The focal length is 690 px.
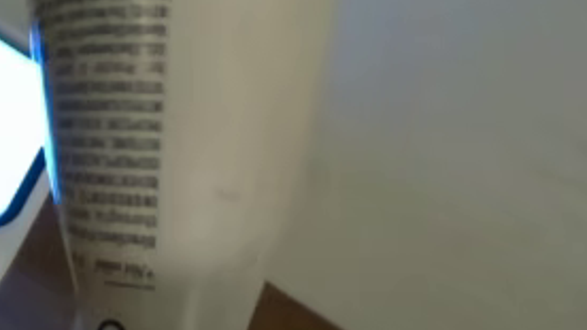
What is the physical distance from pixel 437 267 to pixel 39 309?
23.3 centimetres

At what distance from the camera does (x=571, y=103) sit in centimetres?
34.2

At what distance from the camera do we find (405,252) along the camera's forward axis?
432mm

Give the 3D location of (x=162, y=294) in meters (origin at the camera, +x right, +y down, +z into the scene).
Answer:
(-0.013, 0.013, 0.066)

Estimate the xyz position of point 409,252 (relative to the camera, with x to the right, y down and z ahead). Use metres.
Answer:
(0.065, 0.051, 0.431)

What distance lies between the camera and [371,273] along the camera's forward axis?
45.1cm

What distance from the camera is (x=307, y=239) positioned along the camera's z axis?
17.25 inches

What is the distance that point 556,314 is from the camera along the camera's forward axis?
448mm

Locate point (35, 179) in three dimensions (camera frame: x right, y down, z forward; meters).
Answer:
(-0.120, 0.007, 0.306)

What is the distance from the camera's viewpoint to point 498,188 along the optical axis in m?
0.38

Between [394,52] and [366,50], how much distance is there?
12 millimetres

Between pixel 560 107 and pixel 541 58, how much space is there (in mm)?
29

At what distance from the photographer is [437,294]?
45.5 cm

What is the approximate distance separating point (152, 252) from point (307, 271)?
0.40 m

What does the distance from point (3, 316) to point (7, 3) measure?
0.17 meters

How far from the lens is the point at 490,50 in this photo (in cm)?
32.8

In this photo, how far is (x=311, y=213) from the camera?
1.382 ft
